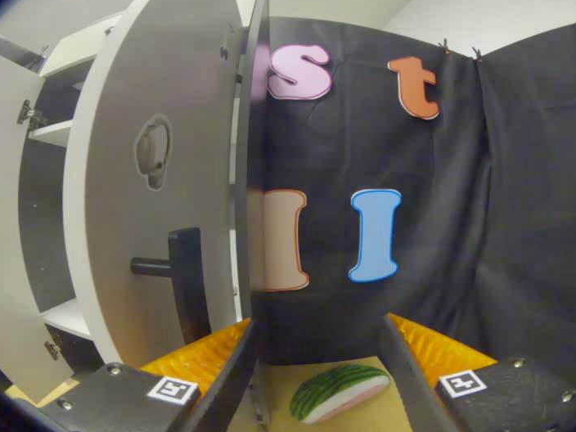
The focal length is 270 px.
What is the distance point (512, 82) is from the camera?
56.4 centimetres

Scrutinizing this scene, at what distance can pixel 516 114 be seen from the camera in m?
0.582

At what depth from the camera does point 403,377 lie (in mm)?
90

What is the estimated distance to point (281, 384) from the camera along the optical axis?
65.5 centimetres

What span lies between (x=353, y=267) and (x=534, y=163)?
714 mm

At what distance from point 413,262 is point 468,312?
0.374 metres

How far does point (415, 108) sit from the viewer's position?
71.4 centimetres

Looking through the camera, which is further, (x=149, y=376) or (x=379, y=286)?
(x=379, y=286)

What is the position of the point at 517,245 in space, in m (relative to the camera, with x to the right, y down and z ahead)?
(0.728, 0.113, 0.596)

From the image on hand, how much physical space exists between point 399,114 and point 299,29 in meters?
0.485

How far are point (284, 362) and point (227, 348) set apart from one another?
31.99 inches

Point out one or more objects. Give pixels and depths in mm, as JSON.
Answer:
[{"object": "watermelon-slice toy", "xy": [338, 393], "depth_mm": 487}]

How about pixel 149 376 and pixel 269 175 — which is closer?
pixel 149 376

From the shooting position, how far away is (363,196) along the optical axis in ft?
2.375

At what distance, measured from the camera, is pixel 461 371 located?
2.78 inches

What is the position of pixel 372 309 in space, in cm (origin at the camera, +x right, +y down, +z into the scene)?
(26.3, 34.1, 75.4)

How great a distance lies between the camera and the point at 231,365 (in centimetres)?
9.8
